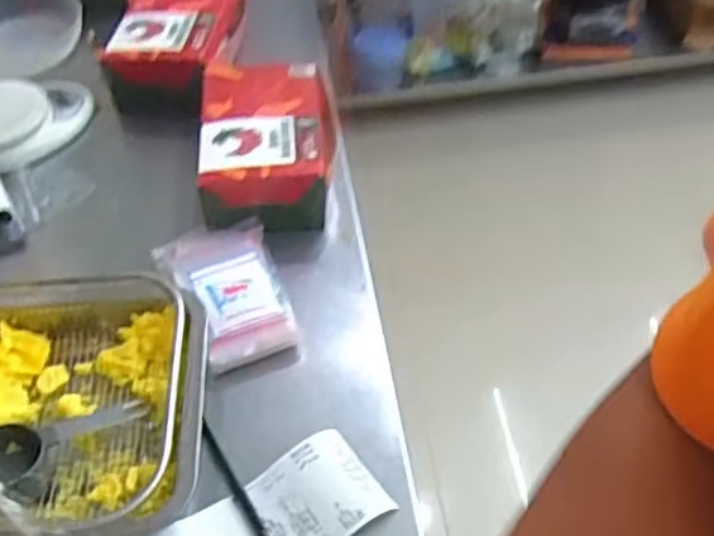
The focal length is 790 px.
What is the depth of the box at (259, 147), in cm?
75.3
